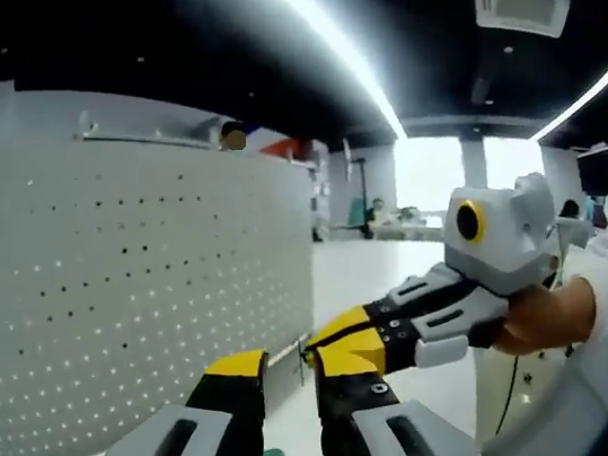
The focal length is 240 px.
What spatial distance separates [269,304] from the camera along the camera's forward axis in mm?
397

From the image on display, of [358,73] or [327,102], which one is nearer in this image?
[358,73]

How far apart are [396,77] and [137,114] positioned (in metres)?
3.425

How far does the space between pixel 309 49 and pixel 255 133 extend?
5.727 feet

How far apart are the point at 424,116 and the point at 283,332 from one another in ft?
15.746

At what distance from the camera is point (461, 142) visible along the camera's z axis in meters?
3.921

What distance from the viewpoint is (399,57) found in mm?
2316

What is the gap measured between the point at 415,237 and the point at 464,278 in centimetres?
313.5

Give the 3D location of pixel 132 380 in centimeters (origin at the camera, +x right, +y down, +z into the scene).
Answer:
(-19.6, 17.7, 18.2)

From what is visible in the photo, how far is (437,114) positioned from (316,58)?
276.3cm

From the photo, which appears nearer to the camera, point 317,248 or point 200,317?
point 200,317

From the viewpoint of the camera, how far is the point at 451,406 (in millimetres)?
230

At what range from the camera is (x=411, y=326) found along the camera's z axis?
0.121 meters

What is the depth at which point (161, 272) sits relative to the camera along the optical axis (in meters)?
0.235

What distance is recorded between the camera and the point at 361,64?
247.0 centimetres

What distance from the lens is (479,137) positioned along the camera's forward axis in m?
3.700

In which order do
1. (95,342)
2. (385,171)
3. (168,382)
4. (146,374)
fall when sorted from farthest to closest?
(385,171) > (168,382) > (146,374) > (95,342)

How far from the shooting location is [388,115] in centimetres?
381.0

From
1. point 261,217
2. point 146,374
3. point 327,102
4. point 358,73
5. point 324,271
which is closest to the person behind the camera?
point 146,374

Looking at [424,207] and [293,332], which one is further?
[424,207]

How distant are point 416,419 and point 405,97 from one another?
4.279 meters

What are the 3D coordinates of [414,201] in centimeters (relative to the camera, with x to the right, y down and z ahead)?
(223.8, -54.8, 447.4)

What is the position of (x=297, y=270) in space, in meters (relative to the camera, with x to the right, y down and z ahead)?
(-0.013, 0.083, 0.468)
